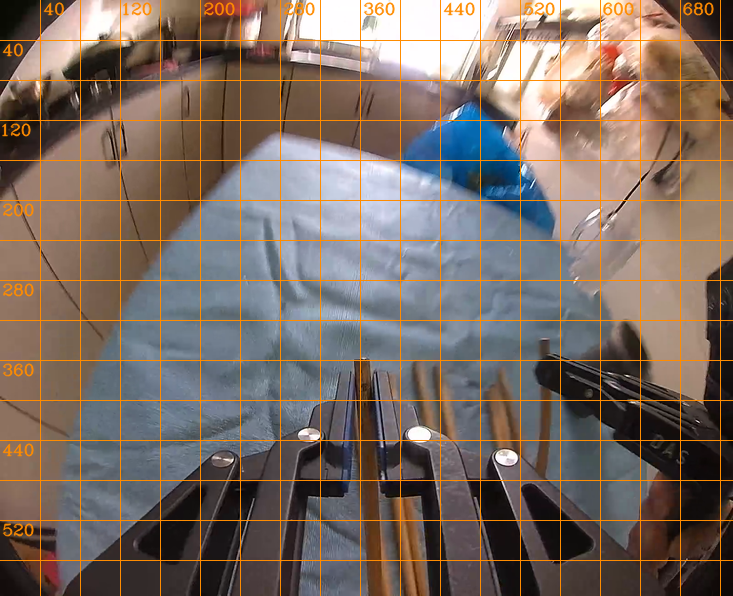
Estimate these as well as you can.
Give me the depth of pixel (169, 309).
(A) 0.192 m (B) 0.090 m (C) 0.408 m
A

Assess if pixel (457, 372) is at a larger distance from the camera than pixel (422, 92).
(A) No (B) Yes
A

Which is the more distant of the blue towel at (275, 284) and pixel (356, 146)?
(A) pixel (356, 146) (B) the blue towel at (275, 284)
A

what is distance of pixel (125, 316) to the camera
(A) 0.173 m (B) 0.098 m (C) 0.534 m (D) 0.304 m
A

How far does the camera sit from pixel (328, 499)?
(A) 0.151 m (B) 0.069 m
A

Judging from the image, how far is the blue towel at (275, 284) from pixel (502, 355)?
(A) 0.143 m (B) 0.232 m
B

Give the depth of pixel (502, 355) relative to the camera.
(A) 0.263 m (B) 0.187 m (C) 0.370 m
A

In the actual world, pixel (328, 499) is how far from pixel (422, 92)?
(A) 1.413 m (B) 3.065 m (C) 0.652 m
A

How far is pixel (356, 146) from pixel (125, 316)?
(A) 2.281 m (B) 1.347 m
B

